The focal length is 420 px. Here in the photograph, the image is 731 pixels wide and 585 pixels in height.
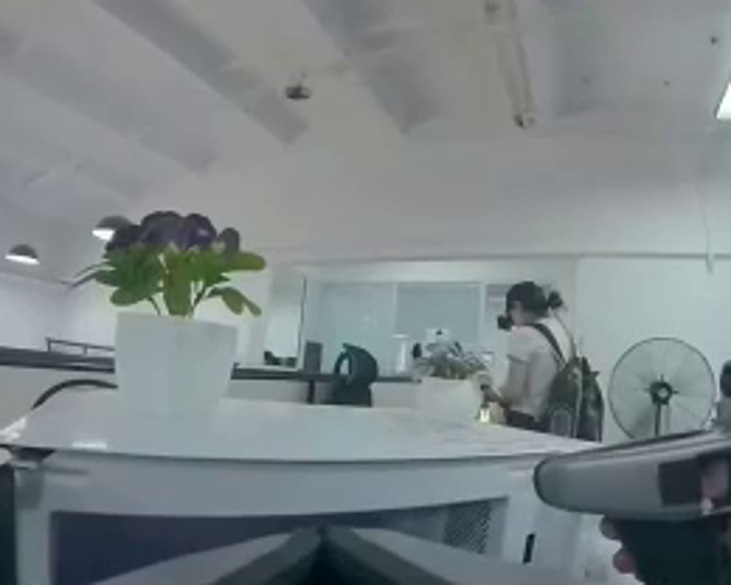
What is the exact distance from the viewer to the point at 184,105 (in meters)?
3.867

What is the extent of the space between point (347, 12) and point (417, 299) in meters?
2.797

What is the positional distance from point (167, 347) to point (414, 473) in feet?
0.574

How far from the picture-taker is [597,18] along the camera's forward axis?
254.8 centimetres

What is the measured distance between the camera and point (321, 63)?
339.0cm

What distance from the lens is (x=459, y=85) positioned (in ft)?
11.566

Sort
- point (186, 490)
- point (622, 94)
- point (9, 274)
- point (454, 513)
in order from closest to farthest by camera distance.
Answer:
point (186, 490)
point (454, 513)
point (622, 94)
point (9, 274)

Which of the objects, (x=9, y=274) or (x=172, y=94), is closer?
(x=172, y=94)

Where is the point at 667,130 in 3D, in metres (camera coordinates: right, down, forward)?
(2.754, -1.462, 3.376)

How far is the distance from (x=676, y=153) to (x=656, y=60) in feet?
3.046

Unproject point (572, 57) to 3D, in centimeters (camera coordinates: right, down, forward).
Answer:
(162.9, -181.5, 296.2)

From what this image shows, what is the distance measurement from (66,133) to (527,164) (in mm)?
4835

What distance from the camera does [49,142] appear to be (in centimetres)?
399.0

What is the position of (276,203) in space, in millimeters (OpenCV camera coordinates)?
(-991, -1014, 4680)

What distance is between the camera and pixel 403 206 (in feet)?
13.771

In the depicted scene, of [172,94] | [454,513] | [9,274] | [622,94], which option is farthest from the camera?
[9,274]

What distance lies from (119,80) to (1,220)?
306.8cm

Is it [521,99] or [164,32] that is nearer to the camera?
[164,32]

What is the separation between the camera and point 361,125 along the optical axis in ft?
13.800

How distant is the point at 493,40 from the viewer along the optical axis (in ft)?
9.133

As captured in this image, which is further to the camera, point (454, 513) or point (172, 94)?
point (172, 94)

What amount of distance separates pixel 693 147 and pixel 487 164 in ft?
6.212

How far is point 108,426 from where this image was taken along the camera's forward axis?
0.663 feet
